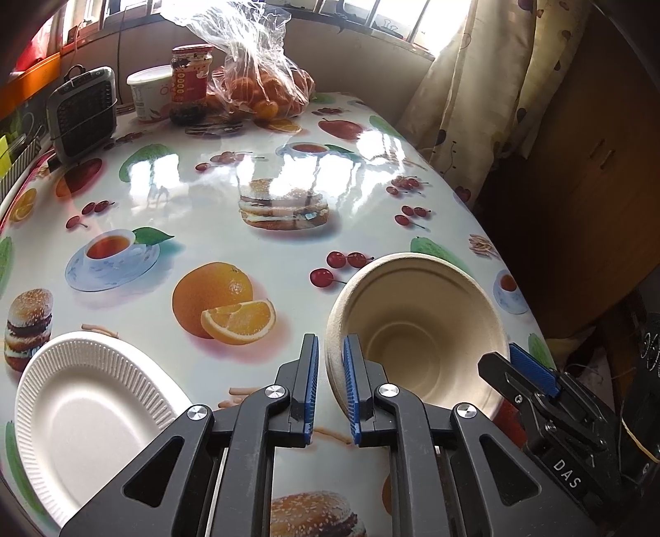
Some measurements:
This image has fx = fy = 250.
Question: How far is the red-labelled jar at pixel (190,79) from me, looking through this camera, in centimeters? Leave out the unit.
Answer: 24.2

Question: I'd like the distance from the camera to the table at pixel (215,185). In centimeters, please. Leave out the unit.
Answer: 24.2

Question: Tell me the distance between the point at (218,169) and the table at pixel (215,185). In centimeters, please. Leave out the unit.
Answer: 3.2

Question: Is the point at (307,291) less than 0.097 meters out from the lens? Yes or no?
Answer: no

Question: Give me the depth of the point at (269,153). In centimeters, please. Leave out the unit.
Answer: 29.9

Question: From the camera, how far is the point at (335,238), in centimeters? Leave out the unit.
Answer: 24.4

